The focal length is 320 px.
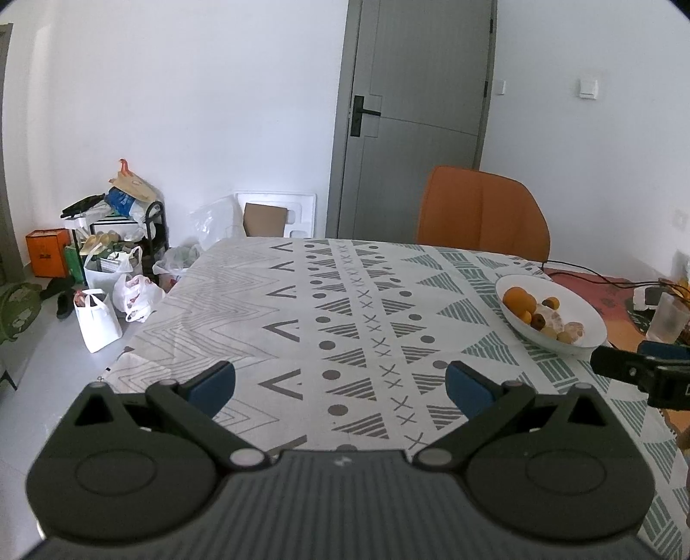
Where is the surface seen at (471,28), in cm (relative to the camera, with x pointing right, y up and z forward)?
(75.9, 153.8, 131.3)

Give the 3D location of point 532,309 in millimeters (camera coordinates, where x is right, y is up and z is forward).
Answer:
(291, -33, 430)

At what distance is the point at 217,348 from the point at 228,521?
324 millimetres

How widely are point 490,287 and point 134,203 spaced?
1769 mm

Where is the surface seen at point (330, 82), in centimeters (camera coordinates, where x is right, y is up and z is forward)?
(-6.3, 110.5, 147.4)

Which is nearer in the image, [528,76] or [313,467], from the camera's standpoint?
[313,467]

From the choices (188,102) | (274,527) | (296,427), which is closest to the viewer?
(274,527)

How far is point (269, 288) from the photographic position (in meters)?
0.461

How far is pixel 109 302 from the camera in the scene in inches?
46.96

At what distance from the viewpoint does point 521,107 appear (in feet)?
4.128

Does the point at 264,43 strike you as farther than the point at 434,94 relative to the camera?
No

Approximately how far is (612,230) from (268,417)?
1196 millimetres

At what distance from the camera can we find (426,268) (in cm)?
57.2

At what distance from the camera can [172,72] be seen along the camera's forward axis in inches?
52.09

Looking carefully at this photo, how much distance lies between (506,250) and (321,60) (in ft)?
4.472

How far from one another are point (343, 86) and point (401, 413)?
169.2cm

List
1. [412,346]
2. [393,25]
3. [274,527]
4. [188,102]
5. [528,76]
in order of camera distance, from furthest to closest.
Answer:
1. [188,102]
2. [393,25]
3. [528,76]
4. [412,346]
5. [274,527]

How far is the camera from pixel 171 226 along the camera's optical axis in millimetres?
1767

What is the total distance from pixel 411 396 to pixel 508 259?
19.80 inches

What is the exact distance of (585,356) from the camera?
0.372 meters

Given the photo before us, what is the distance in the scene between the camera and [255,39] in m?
1.305

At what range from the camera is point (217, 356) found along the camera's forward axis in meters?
0.327
